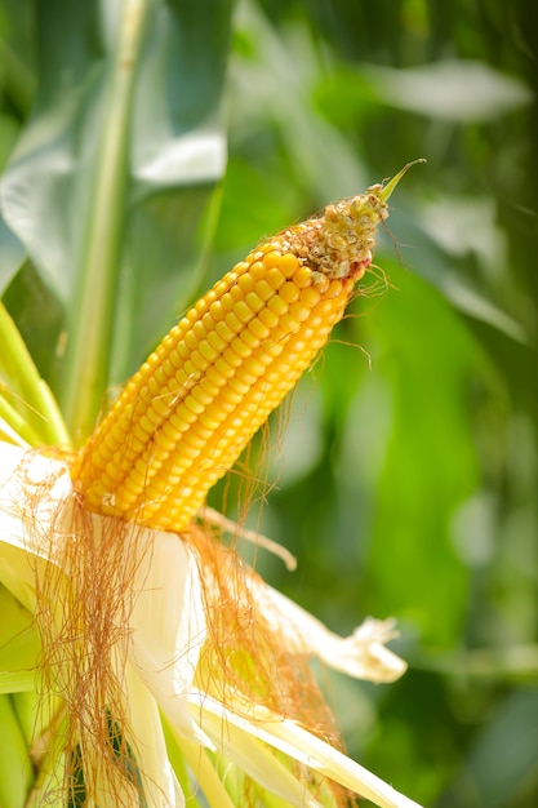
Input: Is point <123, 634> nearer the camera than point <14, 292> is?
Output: yes
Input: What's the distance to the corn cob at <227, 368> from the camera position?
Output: I'd say 50.8 centimetres.
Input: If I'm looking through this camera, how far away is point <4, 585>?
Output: Maybe 55.2 centimetres.
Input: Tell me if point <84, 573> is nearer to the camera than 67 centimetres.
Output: yes
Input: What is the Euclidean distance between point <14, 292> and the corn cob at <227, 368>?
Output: That's roughly 17.0 centimetres.
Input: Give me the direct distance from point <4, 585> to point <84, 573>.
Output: approx 3.8 centimetres
